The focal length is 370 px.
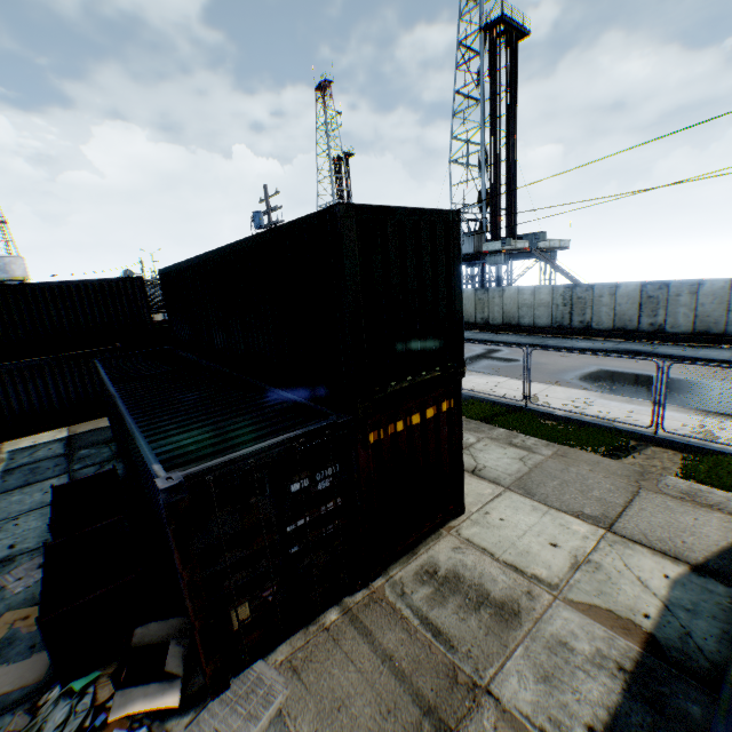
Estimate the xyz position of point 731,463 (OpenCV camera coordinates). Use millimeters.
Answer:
(8643, 2313, 8656)

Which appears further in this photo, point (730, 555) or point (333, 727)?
point (730, 555)

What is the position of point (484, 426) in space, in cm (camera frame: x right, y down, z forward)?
(385, 195, 1191)

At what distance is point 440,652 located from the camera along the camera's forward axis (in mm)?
4969

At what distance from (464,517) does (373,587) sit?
8.25 feet

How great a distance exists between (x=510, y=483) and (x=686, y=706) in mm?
4651

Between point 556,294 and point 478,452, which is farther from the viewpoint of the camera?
point 556,294

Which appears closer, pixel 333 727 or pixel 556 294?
pixel 333 727

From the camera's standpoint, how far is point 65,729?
447cm

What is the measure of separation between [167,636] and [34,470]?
33.6 ft

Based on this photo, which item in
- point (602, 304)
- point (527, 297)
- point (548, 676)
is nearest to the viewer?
point (548, 676)

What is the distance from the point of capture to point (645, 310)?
2089 centimetres

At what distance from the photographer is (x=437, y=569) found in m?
6.37

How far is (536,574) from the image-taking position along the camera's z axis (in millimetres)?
6070

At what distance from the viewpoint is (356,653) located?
505cm

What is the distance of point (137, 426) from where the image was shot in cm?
625

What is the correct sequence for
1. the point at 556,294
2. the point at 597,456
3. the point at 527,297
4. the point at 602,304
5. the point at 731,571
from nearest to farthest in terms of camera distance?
1. the point at 731,571
2. the point at 597,456
3. the point at 602,304
4. the point at 556,294
5. the point at 527,297

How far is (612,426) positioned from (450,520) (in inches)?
271

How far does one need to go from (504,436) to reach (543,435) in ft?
3.80

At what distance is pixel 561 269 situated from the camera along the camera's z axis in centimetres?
3275

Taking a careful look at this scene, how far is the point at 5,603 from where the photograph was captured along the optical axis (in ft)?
21.2

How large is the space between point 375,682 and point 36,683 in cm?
470

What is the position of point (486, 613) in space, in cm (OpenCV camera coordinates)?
(180, 370, 547)
